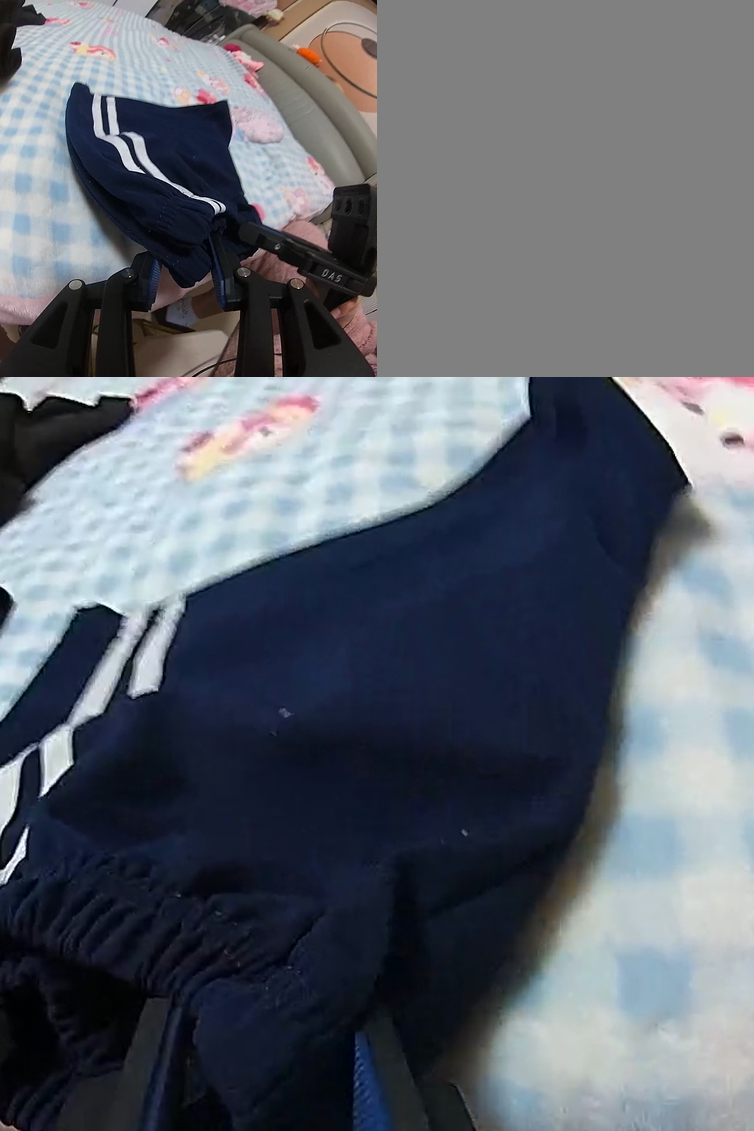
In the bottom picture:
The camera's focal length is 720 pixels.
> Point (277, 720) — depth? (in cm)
That's 18.1 centimetres.
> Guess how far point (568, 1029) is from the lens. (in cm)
Somewhere near 13.4 centimetres.
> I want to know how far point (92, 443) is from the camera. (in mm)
I'd estimate 673 millimetres.
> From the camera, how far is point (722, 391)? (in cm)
I'd say 28.9 centimetres.
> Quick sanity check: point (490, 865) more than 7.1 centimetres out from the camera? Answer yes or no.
yes
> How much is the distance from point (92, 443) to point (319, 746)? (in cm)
Roughly 66.2 centimetres.
